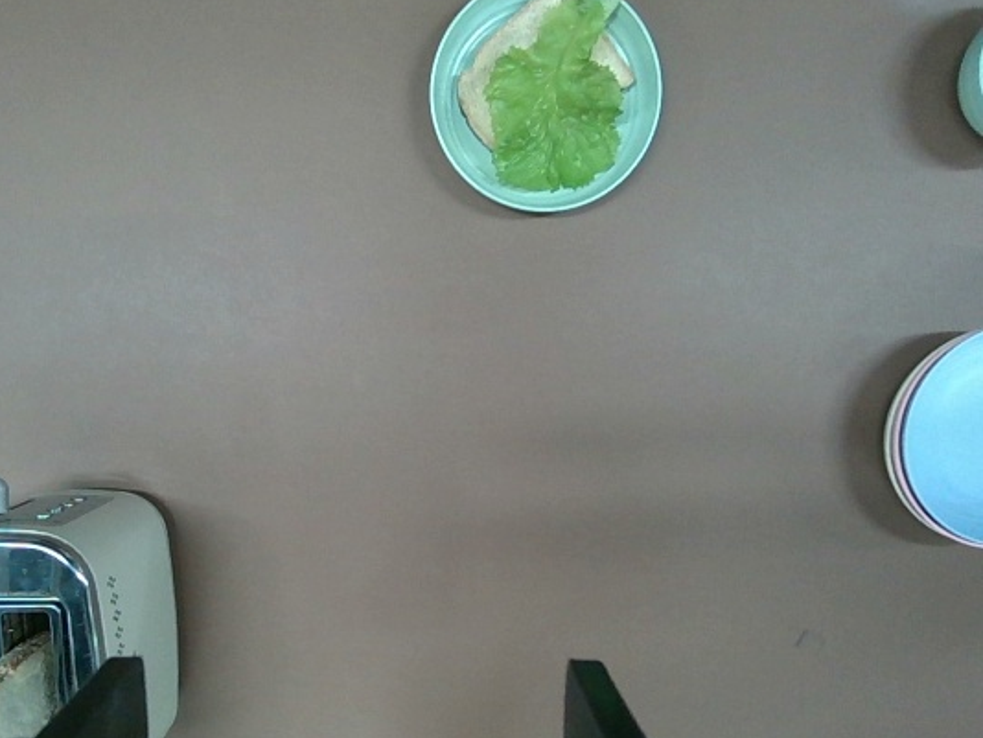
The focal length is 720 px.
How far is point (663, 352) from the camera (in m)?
0.660
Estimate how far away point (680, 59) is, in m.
0.630
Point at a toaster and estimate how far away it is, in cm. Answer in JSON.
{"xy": [65, 573], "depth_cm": 50.6}
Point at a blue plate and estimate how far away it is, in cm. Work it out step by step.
Location: (943, 411)
Edges: (941, 357), (941, 527)
Size in pixels = 527 − 357 = 170 px
True size ≈ 15.2 cm
Depth = focal length × true size / size in pixels = 720 × 15.2 / 170 = 64.4 cm
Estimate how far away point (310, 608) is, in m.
0.689
